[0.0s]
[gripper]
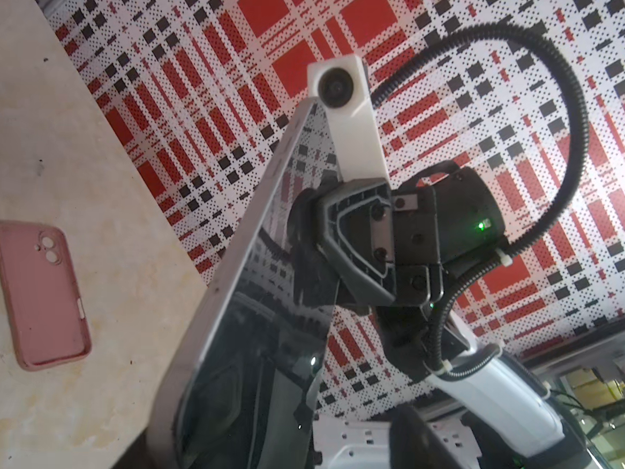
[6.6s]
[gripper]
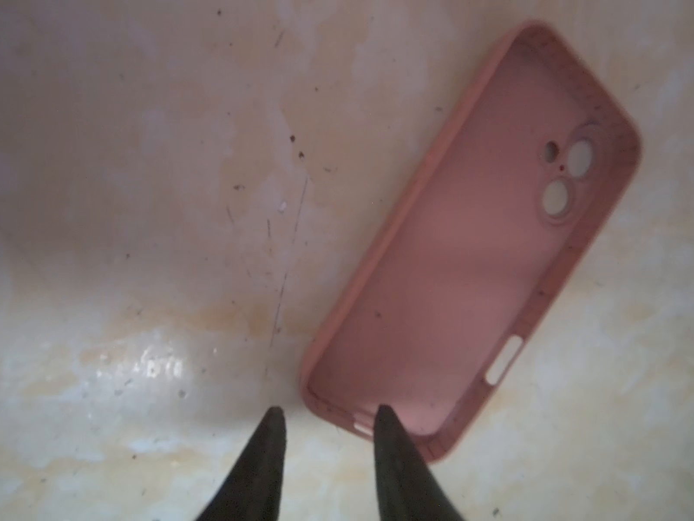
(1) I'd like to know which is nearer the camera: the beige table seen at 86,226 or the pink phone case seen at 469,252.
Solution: the beige table
